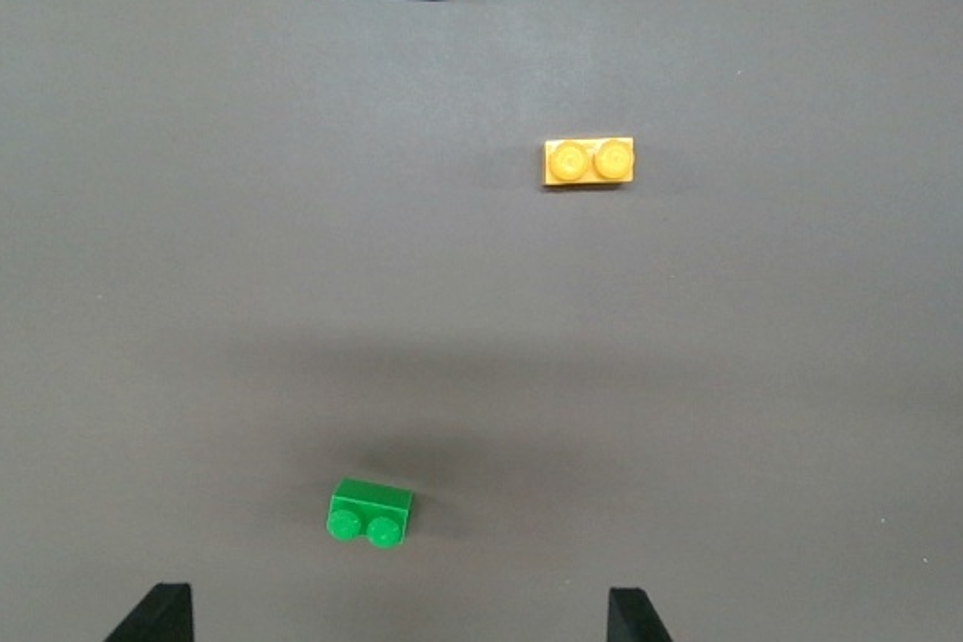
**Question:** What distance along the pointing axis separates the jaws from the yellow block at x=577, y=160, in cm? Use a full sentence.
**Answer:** Along the tool axis, the yellow block at x=577, y=160 sits beyond the tool tip by 34.1 cm.

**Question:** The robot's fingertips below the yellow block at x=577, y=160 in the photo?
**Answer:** Yes.

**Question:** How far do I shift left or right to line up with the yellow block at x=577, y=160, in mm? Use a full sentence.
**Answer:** Laterally, the yellow block at x=577, y=160 lies away from the gripper tips by 100 mm to the right.

